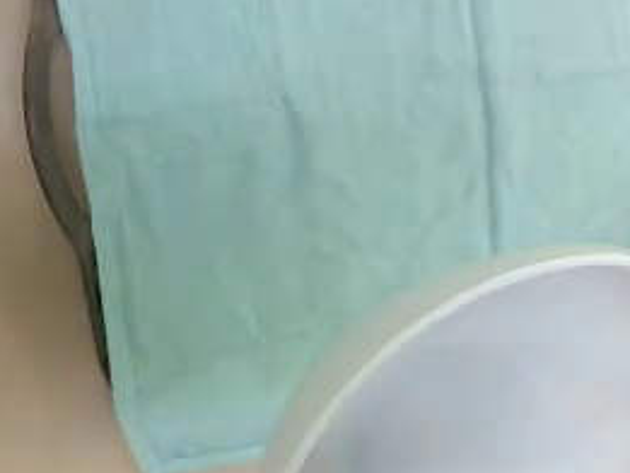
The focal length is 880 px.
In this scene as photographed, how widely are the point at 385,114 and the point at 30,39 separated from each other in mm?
169

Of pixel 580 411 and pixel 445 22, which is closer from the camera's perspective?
pixel 580 411

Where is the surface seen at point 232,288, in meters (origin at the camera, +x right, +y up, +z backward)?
(-0.039, -0.025, -0.420)

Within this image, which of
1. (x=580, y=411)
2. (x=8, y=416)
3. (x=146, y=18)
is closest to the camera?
(x=580, y=411)

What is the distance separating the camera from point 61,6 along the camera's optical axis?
1.201 feet

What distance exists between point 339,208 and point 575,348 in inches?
10.61

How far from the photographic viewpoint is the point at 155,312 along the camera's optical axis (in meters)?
0.407

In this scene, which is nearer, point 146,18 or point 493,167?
point 146,18

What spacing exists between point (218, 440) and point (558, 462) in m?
0.289

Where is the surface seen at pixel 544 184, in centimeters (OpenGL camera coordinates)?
(11.9, 2.7, -44.4)

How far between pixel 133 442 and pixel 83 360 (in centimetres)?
4.9

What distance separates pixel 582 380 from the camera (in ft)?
0.542

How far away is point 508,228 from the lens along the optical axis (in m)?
0.444

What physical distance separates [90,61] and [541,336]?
0.916 ft

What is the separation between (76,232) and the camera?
14.97 inches

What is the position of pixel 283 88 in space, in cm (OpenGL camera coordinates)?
(-1.4, 6.9, -40.6)

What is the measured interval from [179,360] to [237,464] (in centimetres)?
7.6

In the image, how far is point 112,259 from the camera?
0.395 m

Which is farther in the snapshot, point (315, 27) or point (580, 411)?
point (315, 27)

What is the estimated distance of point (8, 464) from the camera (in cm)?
42.5

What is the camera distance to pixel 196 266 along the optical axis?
413mm

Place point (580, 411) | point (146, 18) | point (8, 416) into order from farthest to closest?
point (8, 416), point (146, 18), point (580, 411)

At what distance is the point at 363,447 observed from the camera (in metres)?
0.160
